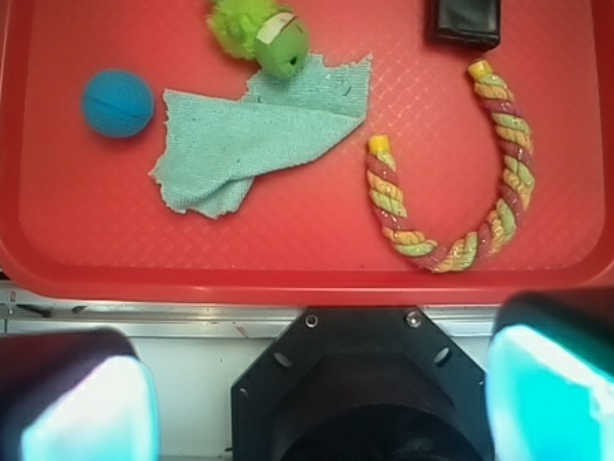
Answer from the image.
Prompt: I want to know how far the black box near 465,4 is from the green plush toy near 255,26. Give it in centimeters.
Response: Approx. 12.3 centimeters

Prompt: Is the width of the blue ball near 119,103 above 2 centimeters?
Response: Yep

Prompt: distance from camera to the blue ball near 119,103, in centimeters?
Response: Approx. 25.0 centimeters

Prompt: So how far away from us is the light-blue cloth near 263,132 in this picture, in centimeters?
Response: Approx. 26.4 centimeters

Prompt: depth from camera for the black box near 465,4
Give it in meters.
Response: Approx. 0.263 meters

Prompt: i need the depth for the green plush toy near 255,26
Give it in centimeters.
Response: Approx. 24.8 centimeters

